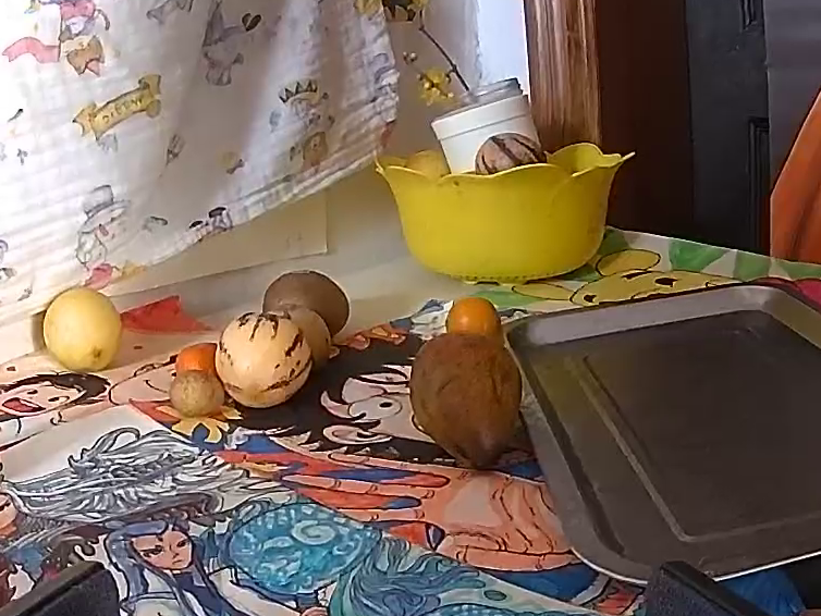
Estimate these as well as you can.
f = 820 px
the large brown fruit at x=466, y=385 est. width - 4.9cm
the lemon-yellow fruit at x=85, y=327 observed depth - 51.2cm
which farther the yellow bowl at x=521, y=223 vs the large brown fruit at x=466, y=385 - the yellow bowl
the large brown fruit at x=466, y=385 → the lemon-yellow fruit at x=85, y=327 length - 28.2cm
